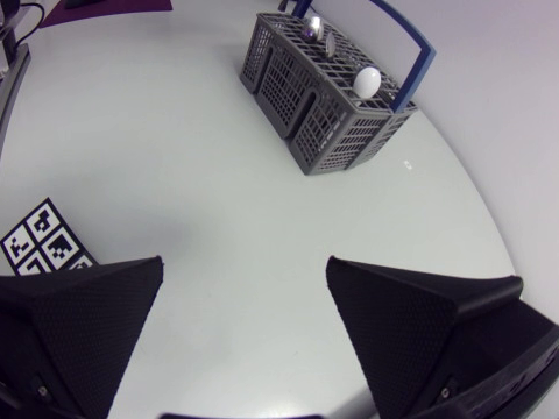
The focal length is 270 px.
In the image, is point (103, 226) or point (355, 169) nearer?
point (103, 226)

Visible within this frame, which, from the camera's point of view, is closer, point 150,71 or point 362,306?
point 362,306

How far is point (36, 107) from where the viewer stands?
23.1cm

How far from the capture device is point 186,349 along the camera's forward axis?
0.192 m

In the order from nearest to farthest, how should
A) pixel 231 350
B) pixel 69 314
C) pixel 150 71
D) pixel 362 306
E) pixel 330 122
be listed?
1. pixel 69 314
2. pixel 362 306
3. pixel 231 350
4. pixel 330 122
5. pixel 150 71

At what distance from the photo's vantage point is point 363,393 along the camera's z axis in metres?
0.221

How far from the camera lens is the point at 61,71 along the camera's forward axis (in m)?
0.273

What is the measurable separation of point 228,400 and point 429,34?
2.767 feet

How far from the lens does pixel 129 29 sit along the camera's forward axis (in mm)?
379

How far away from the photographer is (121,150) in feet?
0.838

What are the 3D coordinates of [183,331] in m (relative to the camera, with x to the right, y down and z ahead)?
(-0.079, 0.105, 0.199)

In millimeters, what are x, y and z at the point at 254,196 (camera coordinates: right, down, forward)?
(-27, -15, 290)

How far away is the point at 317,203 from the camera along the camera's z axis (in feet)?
1.039

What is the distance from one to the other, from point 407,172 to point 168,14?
0.614 m

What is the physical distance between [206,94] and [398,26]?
63.2 cm

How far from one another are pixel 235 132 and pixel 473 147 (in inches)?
23.61

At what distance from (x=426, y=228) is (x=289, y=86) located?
29.6 centimetres

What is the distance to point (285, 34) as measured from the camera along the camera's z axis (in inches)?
10.98

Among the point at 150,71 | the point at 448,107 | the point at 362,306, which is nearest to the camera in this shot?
the point at 362,306

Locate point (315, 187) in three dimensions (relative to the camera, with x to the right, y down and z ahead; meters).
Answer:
(0.044, -0.026, 0.328)

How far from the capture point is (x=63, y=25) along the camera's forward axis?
33.3cm

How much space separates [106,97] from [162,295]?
276 mm

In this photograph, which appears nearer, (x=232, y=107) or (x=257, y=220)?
(x=257, y=220)
